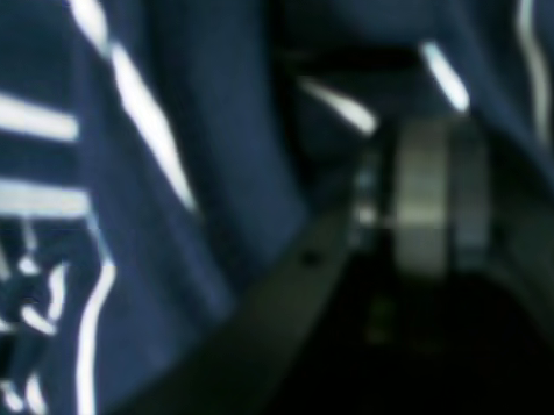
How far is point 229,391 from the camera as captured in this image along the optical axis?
0.07 metres

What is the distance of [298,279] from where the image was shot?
3.21 inches

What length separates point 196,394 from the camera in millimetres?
65

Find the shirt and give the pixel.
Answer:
[178,50]

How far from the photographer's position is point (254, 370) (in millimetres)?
68
